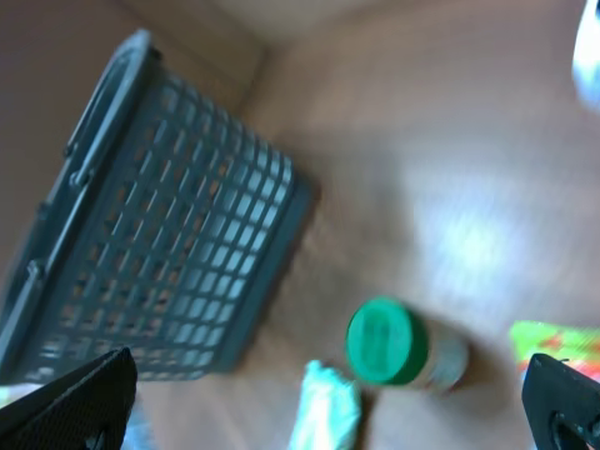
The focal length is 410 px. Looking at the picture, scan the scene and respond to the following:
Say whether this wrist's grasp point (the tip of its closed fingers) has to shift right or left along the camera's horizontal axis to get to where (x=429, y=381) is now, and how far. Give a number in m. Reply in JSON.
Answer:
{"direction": "right", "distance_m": 0.091}

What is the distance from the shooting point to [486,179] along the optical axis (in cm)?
37.5

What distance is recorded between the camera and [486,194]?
0.370 metres

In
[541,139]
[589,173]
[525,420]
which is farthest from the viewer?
[541,139]

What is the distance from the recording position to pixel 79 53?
30.78 inches

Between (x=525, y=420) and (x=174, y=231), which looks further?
(x=174, y=231)

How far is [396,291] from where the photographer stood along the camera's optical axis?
0.411m

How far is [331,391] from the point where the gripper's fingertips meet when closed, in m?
0.323

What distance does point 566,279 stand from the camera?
0.957 feet

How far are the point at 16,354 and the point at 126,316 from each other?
10.3 cm

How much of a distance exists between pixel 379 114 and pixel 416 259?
0.742 ft

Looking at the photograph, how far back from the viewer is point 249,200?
1.722 feet

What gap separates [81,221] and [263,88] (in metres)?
0.555

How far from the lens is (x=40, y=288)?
41.3 centimetres

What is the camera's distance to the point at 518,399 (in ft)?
0.949

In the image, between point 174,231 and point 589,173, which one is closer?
point 589,173

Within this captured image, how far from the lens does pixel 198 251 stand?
502 mm

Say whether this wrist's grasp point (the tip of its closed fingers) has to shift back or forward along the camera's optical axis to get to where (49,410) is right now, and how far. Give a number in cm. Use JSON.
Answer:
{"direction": "back", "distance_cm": 2.4}

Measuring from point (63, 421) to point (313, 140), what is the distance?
59.2cm

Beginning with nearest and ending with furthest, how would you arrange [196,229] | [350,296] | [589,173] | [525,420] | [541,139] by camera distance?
[525,420]
[589,173]
[541,139]
[350,296]
[196,229]

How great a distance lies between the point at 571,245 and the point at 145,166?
40.5 cm

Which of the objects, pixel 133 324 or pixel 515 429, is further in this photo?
pixel 133 324

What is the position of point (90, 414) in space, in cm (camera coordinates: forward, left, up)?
(8.1, 4.1, -3.7)

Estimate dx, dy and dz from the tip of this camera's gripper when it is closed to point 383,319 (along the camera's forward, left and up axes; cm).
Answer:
(21.3, -5.7, -3.8)

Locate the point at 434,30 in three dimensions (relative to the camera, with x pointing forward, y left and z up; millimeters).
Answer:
(509, -174, 251)

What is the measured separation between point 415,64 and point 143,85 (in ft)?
1.079

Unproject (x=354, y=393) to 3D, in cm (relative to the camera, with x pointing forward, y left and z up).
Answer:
(38.3, -5.2, -16.0)
